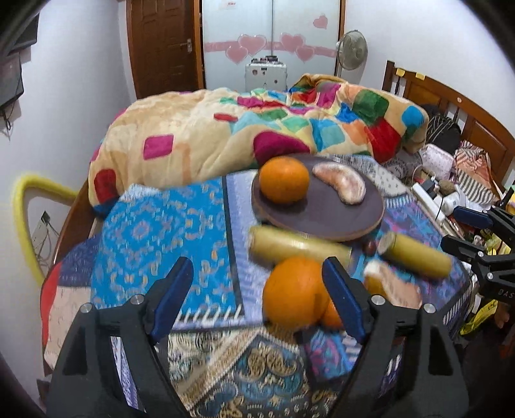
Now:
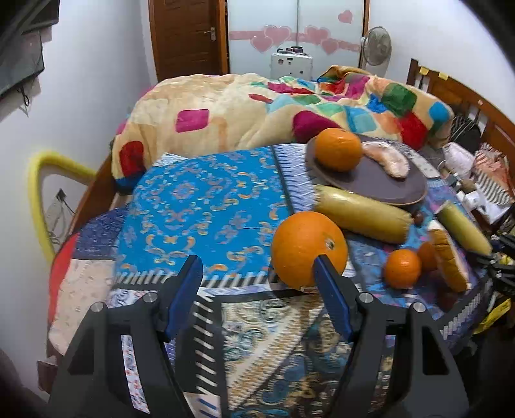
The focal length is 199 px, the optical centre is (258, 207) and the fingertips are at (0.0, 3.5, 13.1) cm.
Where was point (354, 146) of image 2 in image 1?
[298, 178]
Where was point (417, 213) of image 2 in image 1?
[369, 242]
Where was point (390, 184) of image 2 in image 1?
[342, 212]
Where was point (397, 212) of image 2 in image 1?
[333, 252]
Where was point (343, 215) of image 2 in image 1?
[275, 257]
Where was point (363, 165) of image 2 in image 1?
[313, 192]
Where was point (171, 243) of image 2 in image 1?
[130, 281]
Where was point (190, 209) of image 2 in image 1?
[145, 249]
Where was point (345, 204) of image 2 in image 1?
[276, 246]
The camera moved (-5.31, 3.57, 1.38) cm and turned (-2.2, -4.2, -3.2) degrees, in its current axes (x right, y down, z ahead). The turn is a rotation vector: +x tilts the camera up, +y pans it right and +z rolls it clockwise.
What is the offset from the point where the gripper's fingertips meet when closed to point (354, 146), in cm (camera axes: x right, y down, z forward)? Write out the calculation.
In image 1: (298, 178)
Lens distortion: too large to triangulate
Depth by eye ≈ 22.1 cm
Right of the camera ≈ 12.2 cm
Down from the camera ≈ -7.8 cm
From the fingertips = (right, down, depth) - fingertips = (12.2, -7.8, 22.1) - (0.0, 3.5, 13.1) = (12.2, -11.3, 9.0) cm
Is that point where the fingertips would close? no
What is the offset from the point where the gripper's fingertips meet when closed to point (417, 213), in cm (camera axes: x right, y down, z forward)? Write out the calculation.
In image 1: (369, 242)
Lens distortion: too large to triangulate
Depth by eye ≈ 18.6 cm
Right of the camera ≈ 19.8 cm
Down from the camera ≈ 0.7 cm
From the fingertips = (right, down, depth) - fingertips = (19.8, 0.7, 18.6) - (0.0, 3.5, 13.1) = (19.8, -2.8, 5.5) cm
Is that point where the fingertips would close? no
